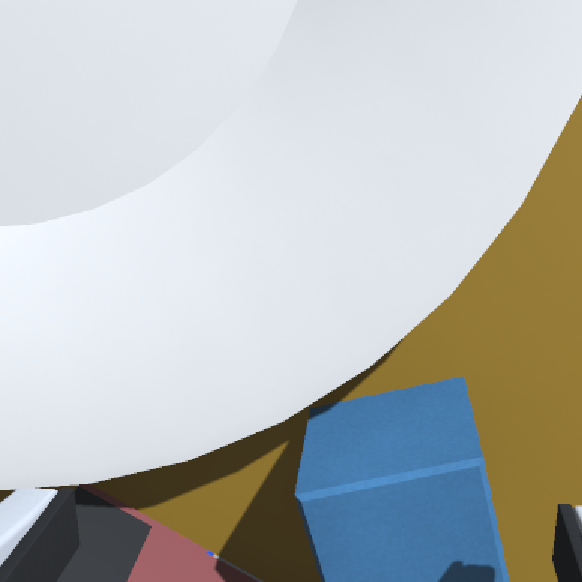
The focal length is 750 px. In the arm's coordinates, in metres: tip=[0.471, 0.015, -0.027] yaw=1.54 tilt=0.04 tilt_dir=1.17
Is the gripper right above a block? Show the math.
Block: pixel (401, 510)
Going straight down, the gripper lands at: (334, 378)
Error right in the image ~ 0.012 m
Error up in the image ~ -0.008 m
Image right, in the arm's axes = (cos(yaw), sin(yaw)) = (cos(1.54), sin(1.54)) = (0.031, 1.000)
Image up, in the arm's axes = (-sin(yaw), cos(yaw)) = (-1.000, 0.031)
Move = error right * image right + error up * image up = 0.012 * (0.031, 1.000) + (-0.008) * (-1.000, 0.031) = (0.008, 0.012) m
New position = tip + move = (0.471, 0.015) + (0.008, 0.012) = (0.479, 0.027) m
Length of the move = sqrt(0.008**2 + 0.012**2) = 0.014 m
Lined up (within 0.02 m)? 0.014 < 0.02, so yes
